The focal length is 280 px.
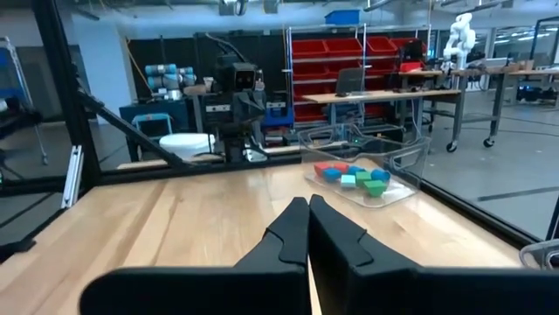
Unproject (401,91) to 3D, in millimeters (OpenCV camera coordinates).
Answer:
(1547, -877, 3611)

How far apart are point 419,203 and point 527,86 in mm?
6919

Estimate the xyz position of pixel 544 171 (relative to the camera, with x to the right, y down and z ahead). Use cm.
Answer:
(258.2, 11.8, 273.6)

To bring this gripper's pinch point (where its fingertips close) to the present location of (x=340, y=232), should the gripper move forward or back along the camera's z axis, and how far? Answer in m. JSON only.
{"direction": "back", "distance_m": 0.034}

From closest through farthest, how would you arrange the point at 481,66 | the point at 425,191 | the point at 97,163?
the point at 425,191, the point at 97,163, the point at 481,66

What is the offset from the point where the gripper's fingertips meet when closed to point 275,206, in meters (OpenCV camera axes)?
(-0.021, 0.072, 0.437)

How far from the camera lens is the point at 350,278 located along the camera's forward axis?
5.9 cm

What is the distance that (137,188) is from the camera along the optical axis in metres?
0.674

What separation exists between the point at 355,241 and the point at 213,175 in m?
0.687

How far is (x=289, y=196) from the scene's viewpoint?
58.5cm

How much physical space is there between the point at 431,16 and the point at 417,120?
2.227 meters

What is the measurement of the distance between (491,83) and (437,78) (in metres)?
1.399

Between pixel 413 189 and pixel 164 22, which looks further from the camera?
pixel 164 22

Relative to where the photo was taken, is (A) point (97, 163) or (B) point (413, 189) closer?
(B) point (413, 189)

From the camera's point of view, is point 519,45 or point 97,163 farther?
point 519,45

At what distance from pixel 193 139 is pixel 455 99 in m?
3.122

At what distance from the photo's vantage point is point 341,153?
77.8cm

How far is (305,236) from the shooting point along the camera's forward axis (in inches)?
2.88

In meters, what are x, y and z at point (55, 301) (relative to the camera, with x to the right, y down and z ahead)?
(-0.274, 0.172, 0.339)

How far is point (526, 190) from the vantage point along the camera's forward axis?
240.5 centimetres

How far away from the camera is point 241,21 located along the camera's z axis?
4.317 m

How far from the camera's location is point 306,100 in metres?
3.531

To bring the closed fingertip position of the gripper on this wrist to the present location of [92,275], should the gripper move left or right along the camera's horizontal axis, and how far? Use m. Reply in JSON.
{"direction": "left", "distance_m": 0.270}

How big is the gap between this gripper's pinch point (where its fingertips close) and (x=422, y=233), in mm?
394

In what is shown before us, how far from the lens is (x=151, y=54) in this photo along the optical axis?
12.405 ft

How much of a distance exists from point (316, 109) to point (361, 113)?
679 mm

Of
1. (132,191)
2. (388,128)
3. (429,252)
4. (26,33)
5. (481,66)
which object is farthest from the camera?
(26,33)
